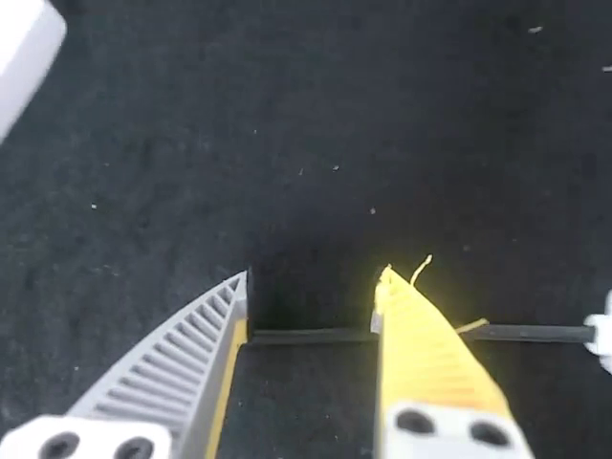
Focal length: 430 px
the point at [375, 139] depth from viewpoint ... 13.8 cm
straight-line distance the point at [429, 28] to the point at [423, 176] ... 4.7 cm
depth reading for the point at [272, 273] ... 13.6 cm
camera range to the point at [423, 176] ... 13.8 cm
estimated depth of the point at [547, 360] ... 14.0 cm
the point at [429, 28] distance to camera ... 13.9 cm
